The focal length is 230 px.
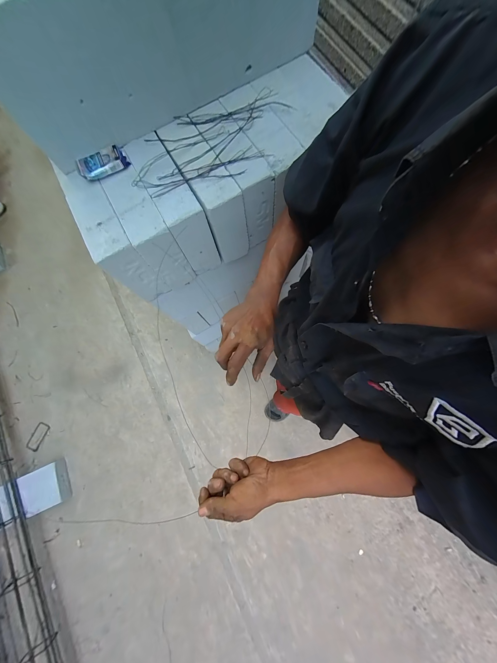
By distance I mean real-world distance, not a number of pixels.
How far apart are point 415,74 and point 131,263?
1.558ft

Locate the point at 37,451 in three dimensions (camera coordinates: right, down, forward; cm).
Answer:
(-120.3, 68.5, 132.5)

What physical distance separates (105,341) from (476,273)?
1707 mm

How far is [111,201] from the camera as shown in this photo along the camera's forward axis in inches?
18.20

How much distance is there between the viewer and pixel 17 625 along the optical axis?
1.101 m

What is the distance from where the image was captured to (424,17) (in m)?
0.165

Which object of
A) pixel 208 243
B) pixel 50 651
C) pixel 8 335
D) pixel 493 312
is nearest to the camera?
pixel 493 312

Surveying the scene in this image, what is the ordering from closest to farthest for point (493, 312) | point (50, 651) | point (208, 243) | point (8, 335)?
1. point (493, 312)
2. point (208, 243)
3. point (50, 651)
4. point (8, 335)

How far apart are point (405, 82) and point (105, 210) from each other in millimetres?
490

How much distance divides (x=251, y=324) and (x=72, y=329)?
170.9 centimetres

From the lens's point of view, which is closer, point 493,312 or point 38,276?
point 493,312

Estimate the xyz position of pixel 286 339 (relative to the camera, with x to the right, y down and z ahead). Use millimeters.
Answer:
(84, 17, 511)

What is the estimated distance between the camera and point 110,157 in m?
0.473

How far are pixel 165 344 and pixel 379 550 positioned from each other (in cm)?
156.3

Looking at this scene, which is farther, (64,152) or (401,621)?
(401,621)

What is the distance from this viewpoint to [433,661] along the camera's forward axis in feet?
3.417

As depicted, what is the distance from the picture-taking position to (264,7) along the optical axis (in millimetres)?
432

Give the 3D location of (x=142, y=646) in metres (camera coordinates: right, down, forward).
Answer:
(-0.498, 1.479, 1.093)

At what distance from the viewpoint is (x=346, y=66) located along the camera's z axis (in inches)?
26.88

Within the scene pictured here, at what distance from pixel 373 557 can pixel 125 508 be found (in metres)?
1.275

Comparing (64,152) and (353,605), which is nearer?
(64,152)

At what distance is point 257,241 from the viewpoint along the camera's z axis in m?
0.620

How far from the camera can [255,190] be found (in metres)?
0.462
